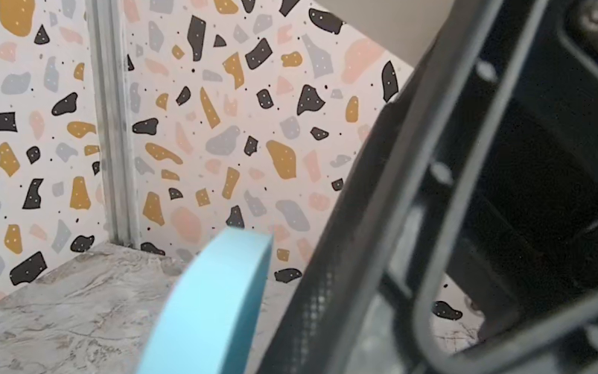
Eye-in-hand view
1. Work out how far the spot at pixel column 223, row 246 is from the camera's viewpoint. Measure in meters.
about 0.064 meters
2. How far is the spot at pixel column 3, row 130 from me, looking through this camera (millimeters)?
about 661 millimeters
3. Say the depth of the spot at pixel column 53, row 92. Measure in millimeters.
about 726 millimeters
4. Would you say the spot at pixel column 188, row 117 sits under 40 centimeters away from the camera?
no
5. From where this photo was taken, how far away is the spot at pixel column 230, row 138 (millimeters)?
about 783 millimeters
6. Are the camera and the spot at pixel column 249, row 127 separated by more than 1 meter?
no
